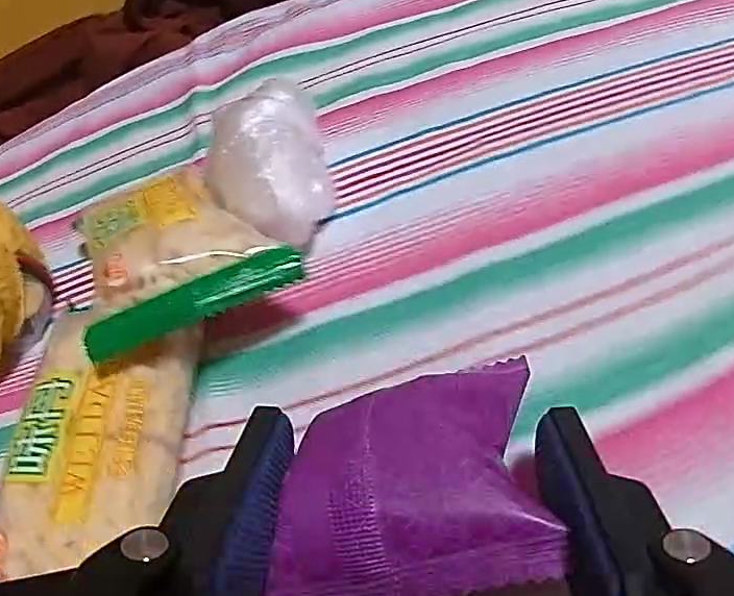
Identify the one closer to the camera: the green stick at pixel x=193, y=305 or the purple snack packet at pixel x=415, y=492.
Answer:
The purple snack packet, by the look of it.
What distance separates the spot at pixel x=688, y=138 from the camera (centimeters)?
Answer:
The depth is 18.8 cm.
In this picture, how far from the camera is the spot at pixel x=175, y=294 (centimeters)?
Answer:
It's about 16.0 cm away.
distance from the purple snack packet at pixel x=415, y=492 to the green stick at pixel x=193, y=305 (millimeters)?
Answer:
I'd say 87 mm.
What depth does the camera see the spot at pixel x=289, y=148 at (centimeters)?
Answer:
Looks like 20.0 cm.
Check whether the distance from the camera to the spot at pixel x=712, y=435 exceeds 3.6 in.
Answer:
yes
